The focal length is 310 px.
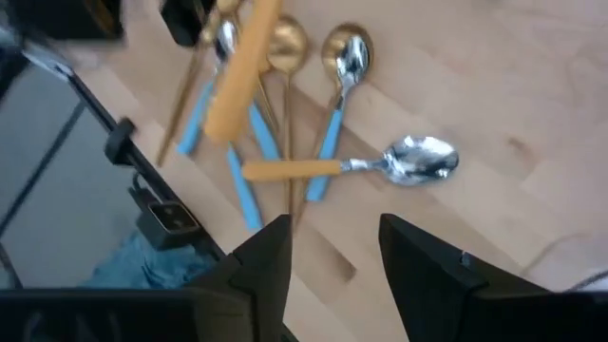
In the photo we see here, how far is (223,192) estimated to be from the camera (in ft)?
1.11

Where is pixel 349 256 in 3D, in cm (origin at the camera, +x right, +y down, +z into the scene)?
(4.0, 7.8, 28.6)

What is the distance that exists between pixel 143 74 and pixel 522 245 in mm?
452

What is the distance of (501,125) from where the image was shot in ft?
0.82

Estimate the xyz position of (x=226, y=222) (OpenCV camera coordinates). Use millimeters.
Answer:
(-87, 56, 335)

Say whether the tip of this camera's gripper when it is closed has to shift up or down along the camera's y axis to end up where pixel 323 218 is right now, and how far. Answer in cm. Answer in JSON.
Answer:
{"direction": "down", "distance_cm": 2.6}

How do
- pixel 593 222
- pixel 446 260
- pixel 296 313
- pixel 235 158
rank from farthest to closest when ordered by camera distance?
pixel 235 158
pixel 296 313
pixel 593 222
pixel 446 260

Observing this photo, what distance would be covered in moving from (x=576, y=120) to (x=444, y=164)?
0.10 metres

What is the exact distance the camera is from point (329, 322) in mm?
288

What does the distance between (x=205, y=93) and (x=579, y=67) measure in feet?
1.15

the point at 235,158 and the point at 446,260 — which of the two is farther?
the point at 235,158

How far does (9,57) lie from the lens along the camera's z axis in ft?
1.60

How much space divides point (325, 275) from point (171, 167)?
222mm

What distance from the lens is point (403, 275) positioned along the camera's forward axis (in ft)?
0.28

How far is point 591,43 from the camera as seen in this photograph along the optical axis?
0.23 m

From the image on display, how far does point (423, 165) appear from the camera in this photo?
0.26 metres

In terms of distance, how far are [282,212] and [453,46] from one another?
220 mm

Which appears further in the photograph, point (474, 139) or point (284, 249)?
point (474, 139)

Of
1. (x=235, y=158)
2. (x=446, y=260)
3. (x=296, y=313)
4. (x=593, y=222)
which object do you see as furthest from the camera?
(x=235, y=158)

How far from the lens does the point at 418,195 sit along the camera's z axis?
0.880 feet

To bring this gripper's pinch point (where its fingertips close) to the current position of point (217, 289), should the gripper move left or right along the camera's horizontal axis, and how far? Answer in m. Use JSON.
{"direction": "left", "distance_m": 0.027}

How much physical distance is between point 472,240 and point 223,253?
24.4 cm

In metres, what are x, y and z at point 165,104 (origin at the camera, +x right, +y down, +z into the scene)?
(-0.174, -0.084, 0.379)

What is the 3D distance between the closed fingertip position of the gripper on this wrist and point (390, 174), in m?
0.18

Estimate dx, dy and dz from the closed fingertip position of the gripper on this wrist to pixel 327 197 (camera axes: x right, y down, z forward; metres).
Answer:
(0.010, 0.006, 0.188)

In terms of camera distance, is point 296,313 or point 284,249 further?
point 296,313

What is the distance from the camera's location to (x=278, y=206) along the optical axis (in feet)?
1.03
